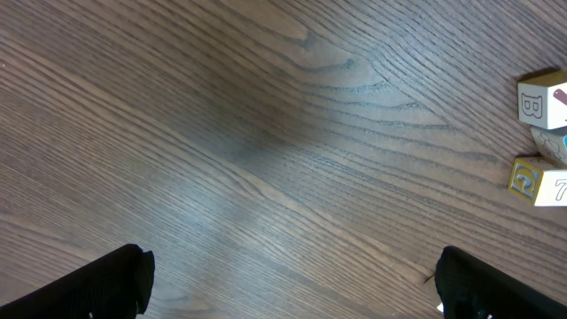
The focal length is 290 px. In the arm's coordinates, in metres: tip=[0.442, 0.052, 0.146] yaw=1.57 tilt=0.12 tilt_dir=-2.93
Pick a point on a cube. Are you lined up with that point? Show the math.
Cube: at (542, 91)
Going straight down, the gripper lands at: (288, 139)
Error right in the picture ≈ 0.172 m
Error up in the picture ≈ 0.044 m
Picture right, in the arm's axes = (cos(yaw), sin(yaw)) = (cos(1.57), sin(1.57)) = (0.001, 1.000)
Picture up, in the arm's axes = (-sin(yaw), cos(yaw)) = (-1.000, 0.001)
Move = error right * picture right + error up * picture up = 0.172 * (0.001, 1.000) + 0.044 * (-1.000, 0.001) = (-0.044, 0.172) m
Target = tip + move = (0.442, 0.052) + (-0.044, 0.172) = (0.398, 0.224) m
Length of the move = sqrt((-0.044)^2 + 0.172^2) = 0.178 m
Lined up (within 0.02 m)? 0.178 >= 0.02, so no
